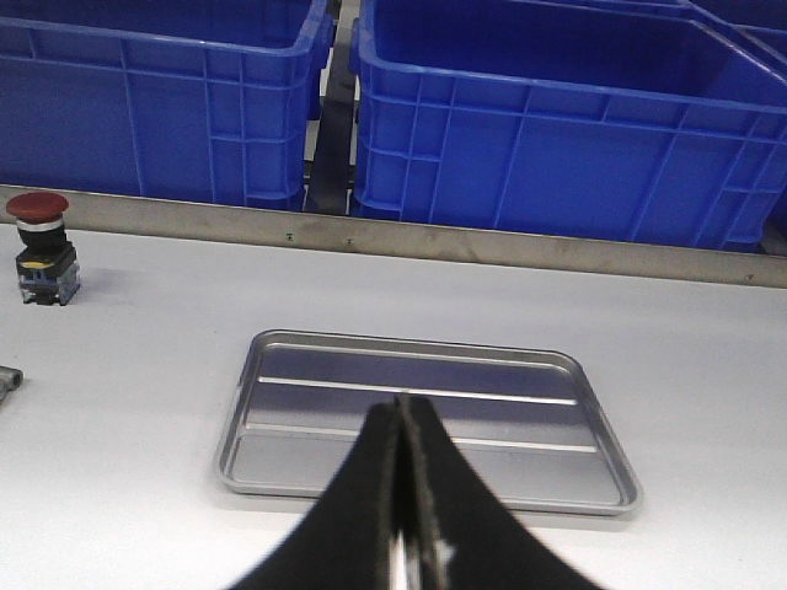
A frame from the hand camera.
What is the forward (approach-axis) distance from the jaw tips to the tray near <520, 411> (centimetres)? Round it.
25

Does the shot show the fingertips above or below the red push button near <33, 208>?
below

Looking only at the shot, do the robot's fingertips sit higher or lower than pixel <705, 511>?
higher

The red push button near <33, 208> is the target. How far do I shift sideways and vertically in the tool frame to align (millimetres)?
left: 252, then down: 30

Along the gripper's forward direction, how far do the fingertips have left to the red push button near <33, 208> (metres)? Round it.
0.31

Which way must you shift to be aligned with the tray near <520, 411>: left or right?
right

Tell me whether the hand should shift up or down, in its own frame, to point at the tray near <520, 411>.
down

